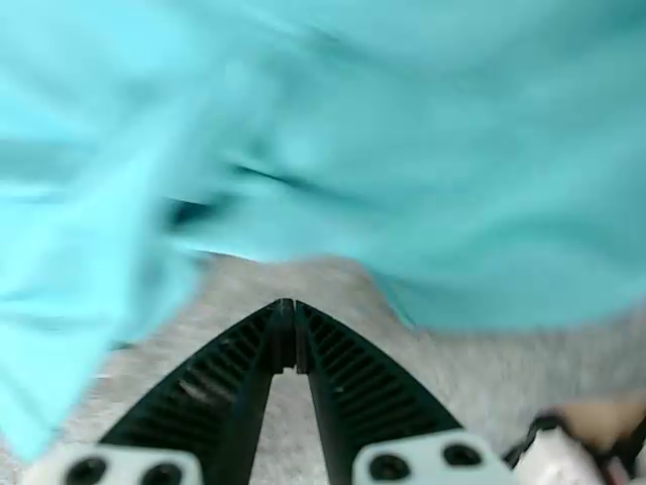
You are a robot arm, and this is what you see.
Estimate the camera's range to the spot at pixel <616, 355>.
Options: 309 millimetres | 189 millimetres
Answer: 189 millimetres
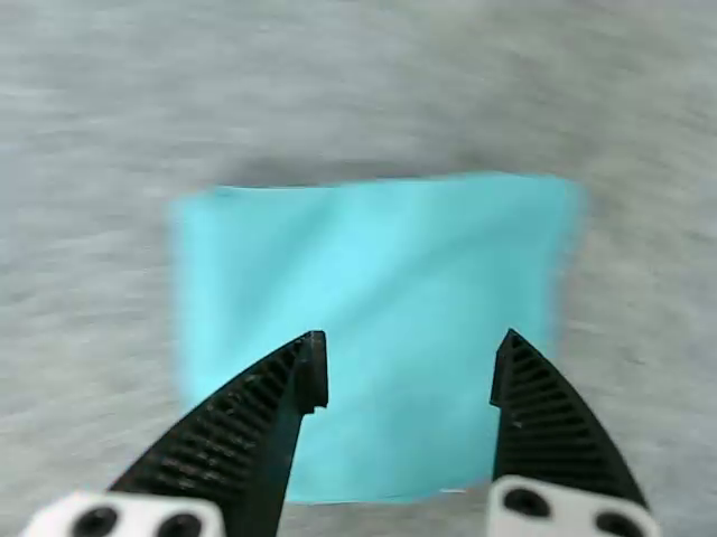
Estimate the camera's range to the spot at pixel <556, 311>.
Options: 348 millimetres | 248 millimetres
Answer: 248 millimetres
